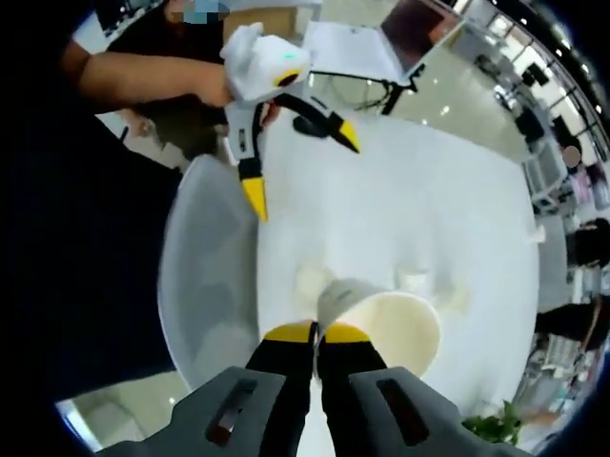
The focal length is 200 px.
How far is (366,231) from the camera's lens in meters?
0.48

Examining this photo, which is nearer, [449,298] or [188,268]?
[188,268]

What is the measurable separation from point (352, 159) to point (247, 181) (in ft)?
1.28

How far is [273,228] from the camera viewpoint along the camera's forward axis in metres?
0.46

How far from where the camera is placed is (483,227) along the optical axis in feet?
1.76

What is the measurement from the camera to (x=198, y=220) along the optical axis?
0.987 ft

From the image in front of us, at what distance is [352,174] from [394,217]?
0.511 feet

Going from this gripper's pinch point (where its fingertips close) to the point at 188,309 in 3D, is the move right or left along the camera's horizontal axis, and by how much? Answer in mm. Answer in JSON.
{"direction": "left", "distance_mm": 222}

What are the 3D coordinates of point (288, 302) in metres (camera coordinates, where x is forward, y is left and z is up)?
(0.429, 0.055, -0.160)

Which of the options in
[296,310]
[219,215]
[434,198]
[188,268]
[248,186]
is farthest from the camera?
[434,198]

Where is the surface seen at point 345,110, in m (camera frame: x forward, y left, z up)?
(0.551, -0.101, 0.374)

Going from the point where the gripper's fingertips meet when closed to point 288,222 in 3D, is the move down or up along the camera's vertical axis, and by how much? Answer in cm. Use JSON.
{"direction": "up", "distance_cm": 7.3}

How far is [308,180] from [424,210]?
33.6cm

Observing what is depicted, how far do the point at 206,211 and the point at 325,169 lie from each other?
30.9 centimetres

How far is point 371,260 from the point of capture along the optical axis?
0.47 meters

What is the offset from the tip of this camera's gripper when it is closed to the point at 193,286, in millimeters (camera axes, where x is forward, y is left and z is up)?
(169, 217, -41)

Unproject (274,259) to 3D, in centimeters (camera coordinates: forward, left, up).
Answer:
(44.3, 8.7, -6.5)

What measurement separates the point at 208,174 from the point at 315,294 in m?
0.33

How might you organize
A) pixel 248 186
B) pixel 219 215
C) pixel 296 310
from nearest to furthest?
1. pixel 248 186
2. pixel 219 215
3. pixel 296 310

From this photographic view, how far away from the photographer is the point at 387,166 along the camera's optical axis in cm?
52.5

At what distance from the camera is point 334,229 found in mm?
472

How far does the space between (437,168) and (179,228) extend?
2.302 feet

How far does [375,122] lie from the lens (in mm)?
554

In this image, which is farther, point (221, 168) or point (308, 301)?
point (308, 301)

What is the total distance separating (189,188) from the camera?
267 mm

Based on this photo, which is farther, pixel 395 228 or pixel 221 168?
pixel 395 228

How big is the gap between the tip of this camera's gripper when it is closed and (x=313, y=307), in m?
0.33
